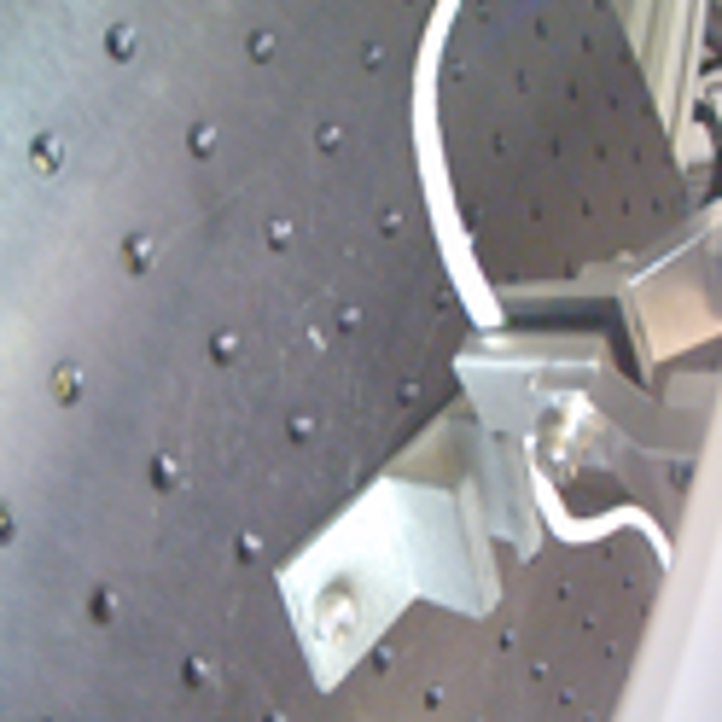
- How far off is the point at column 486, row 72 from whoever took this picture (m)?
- 0.19 meters
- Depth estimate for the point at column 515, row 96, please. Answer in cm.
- 20 centimeters
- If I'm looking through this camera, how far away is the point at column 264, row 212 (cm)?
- 14 centimeters
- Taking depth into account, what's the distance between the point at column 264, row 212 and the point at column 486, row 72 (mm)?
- 90 millimeters
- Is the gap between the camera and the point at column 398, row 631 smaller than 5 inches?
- No
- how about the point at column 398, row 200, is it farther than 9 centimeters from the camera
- Yes
